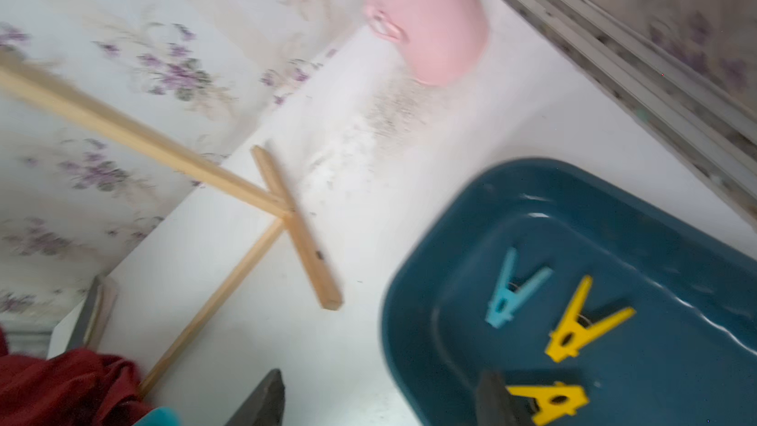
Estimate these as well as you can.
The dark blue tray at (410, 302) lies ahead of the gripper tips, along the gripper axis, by 4.6 in.
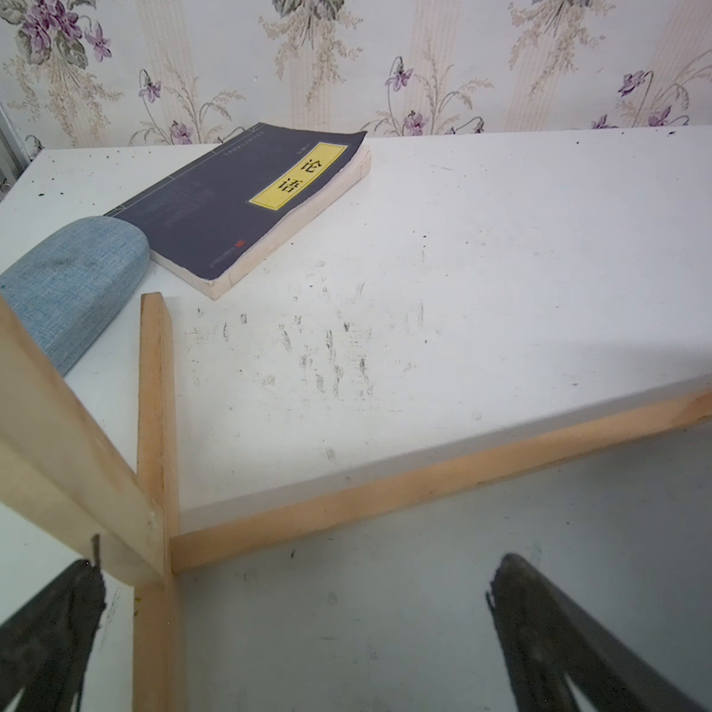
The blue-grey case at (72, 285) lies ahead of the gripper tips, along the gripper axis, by 6.5 in.
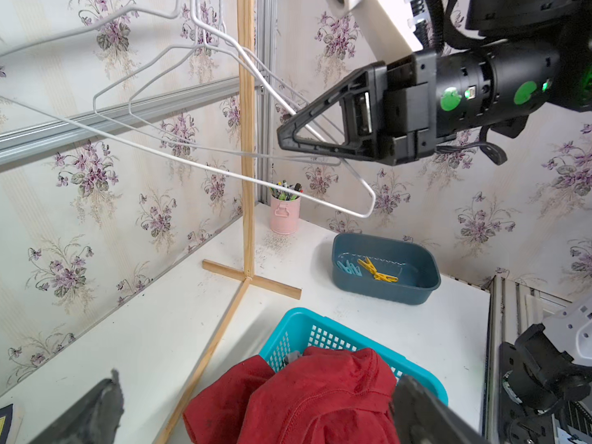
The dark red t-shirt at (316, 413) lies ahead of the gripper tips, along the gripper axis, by 4.6 in.
